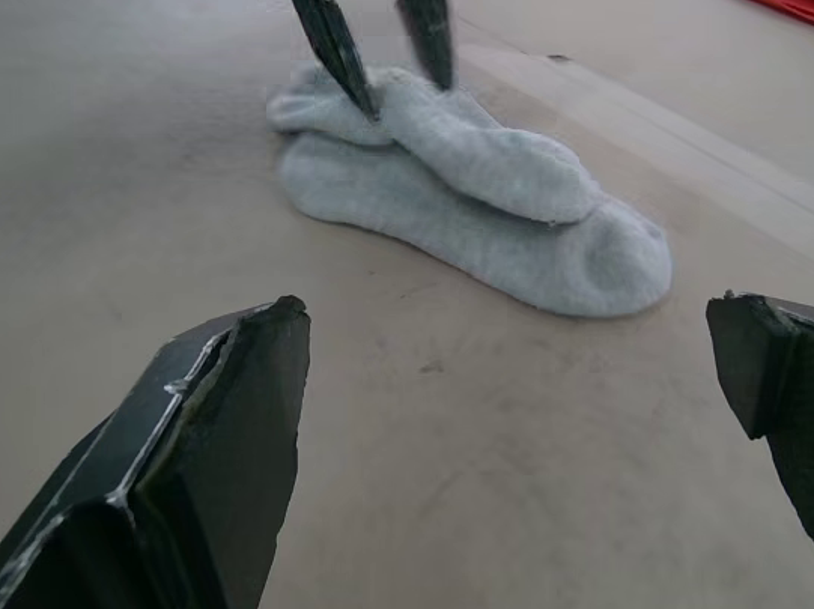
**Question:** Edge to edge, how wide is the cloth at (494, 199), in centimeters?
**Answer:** 6.6 cm

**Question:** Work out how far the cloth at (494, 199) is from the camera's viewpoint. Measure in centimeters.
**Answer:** 25.4 cm

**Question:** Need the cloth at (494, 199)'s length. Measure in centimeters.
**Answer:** 21.9 cm

